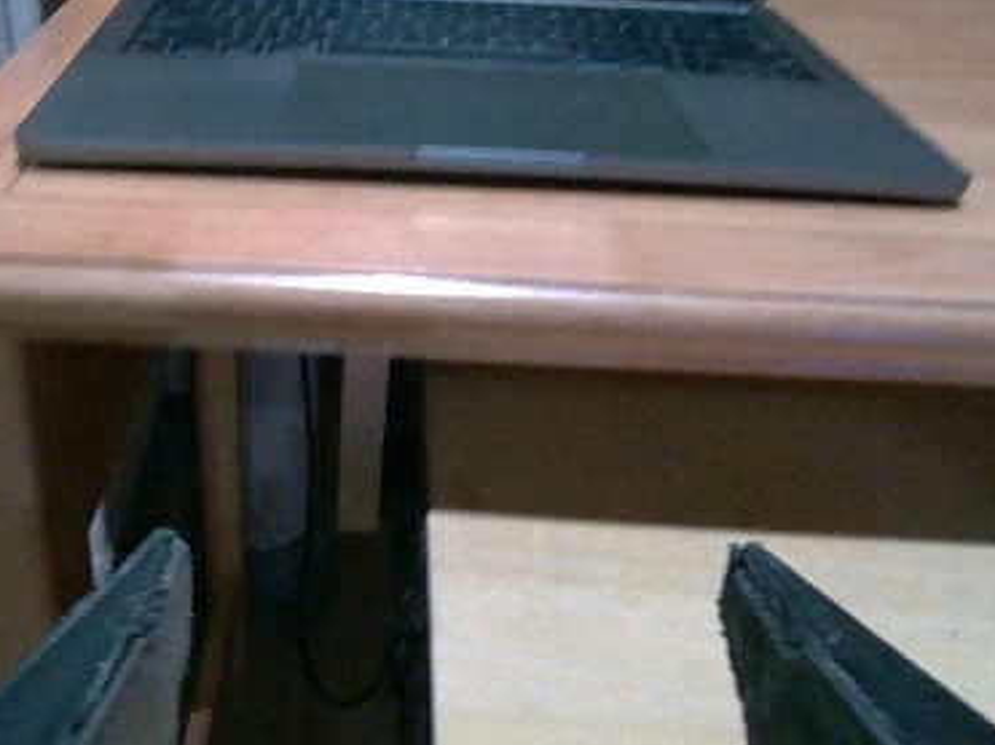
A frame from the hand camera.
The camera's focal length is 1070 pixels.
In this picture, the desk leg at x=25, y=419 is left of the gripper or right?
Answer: Left
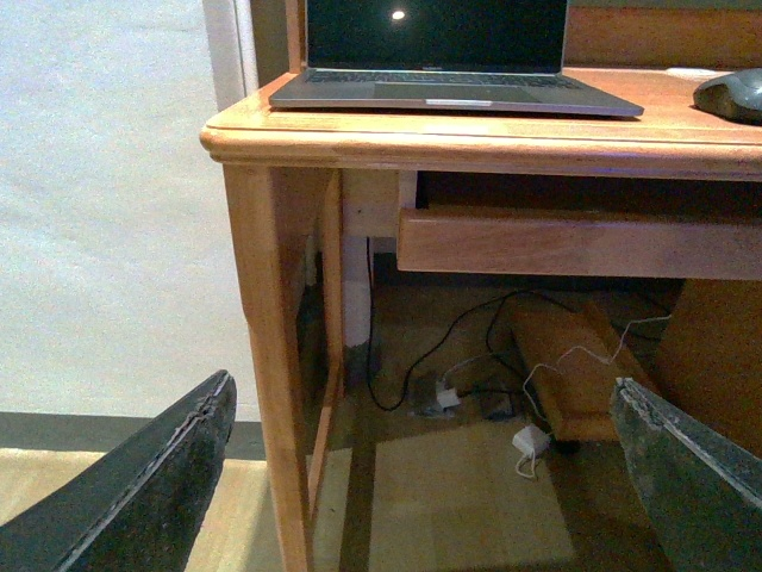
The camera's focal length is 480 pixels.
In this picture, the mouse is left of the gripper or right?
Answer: Right
